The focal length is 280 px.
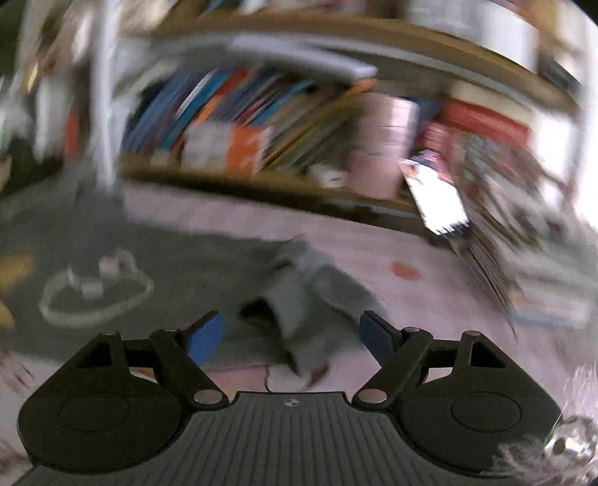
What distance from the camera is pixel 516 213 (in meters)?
0.271

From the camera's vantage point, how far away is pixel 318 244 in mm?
350

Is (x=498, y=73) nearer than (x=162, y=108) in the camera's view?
Yes

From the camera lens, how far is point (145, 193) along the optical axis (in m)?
0.447

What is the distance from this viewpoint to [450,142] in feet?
1.409

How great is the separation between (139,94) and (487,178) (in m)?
0.691

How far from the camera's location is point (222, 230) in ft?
1.158

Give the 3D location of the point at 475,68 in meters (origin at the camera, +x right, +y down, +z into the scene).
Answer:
(0.334, -0.324, 0.337)

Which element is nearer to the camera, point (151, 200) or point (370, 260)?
point (370, 260)

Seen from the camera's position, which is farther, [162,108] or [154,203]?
[162,108]

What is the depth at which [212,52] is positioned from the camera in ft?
1.806

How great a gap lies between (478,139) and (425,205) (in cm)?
19.1

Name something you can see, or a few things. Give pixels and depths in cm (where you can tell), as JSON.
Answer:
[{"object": "garment", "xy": [314, 295]}, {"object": "lit phone", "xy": [437, 198], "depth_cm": 40.2}, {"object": "pink box", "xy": [384, 145], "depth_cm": 37.8}]

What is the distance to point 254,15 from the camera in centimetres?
32.6

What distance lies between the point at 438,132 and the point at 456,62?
14.7cm

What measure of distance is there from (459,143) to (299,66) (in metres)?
0.316

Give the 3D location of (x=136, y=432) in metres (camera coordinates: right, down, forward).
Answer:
(-0.030, 0.036, 0.040)

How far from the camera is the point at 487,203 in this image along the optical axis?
0.328 m
